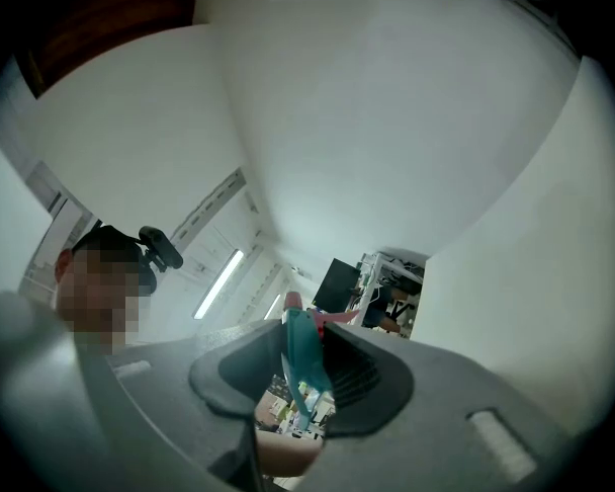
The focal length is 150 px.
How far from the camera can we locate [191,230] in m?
1.598

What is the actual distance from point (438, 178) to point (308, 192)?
1.151 metres

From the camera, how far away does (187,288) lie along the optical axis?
185.1 centimetres

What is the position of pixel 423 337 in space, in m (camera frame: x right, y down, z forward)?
(0.352, 0.279, 0.358)

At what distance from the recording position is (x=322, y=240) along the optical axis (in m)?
2.146

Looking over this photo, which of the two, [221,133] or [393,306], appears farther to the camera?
[393,306]

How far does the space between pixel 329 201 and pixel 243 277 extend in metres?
2.293

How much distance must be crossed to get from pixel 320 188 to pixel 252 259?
7.214 ft

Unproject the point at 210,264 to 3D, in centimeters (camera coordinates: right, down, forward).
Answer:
(-152.0, 29.8, 215.8)

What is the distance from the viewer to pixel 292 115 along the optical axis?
3.003 feet

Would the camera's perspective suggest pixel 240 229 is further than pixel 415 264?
Yes

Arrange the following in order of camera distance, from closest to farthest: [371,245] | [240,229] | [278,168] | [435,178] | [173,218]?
1. [435,178]
2. [173,218]
3. [278,168]
4. [371,245]
5. [240,229]

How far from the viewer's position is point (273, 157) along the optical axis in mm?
1335

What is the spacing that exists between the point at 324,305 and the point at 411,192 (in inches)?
51.51

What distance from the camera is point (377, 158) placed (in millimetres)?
913

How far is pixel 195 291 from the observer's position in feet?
6.606

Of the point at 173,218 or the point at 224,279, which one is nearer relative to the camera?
the point at 173,218

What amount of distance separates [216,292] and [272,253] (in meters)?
1.458

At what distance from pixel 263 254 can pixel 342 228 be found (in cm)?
223.6

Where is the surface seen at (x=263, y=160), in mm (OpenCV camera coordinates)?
(-457, -890, 1429)

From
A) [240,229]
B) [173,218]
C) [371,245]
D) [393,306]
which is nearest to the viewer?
[173,218]

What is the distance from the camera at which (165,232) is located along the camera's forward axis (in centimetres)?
104.4

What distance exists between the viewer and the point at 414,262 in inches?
60.93
